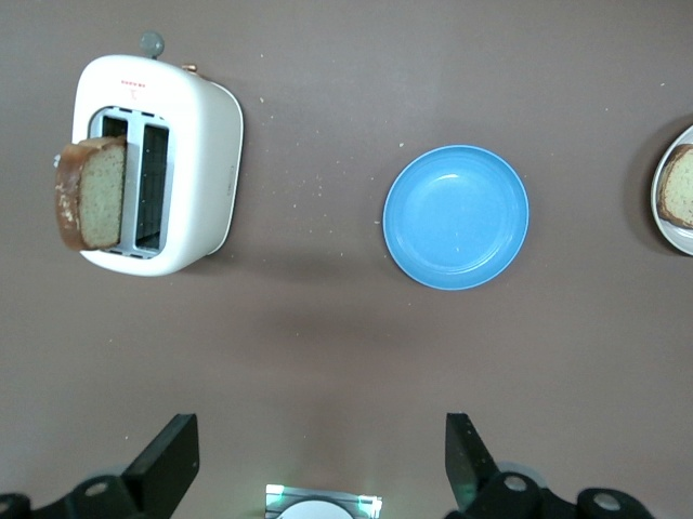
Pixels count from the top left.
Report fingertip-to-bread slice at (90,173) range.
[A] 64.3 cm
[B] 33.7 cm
[B] 33.7 cm

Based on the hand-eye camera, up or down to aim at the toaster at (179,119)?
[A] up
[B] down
[A] up

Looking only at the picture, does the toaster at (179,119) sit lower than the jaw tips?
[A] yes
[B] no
[B] no

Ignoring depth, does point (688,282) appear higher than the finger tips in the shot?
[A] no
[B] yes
[B] yes

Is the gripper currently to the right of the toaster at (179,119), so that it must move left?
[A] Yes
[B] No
[A] Yes

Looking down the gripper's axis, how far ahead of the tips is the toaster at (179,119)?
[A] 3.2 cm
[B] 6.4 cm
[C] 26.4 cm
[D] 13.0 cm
[C] 26.4 cm

